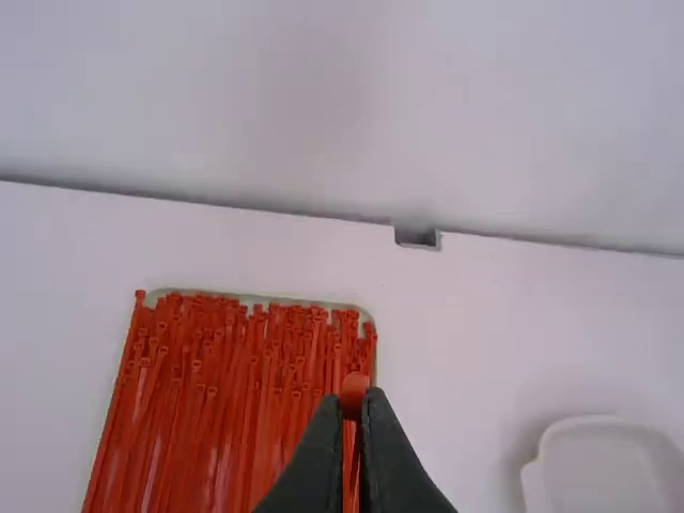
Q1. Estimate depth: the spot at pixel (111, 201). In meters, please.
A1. It's 0.493 m away.

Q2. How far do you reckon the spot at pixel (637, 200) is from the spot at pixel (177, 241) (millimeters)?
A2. Close to 596 mm.

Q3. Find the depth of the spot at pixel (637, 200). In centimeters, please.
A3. Somewhere near 55.7 cm.

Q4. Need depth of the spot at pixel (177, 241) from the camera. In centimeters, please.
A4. Depth: 48.8 cm.

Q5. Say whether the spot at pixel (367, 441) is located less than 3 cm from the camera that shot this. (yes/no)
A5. no

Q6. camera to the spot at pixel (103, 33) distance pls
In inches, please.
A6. Around 13.6 in.

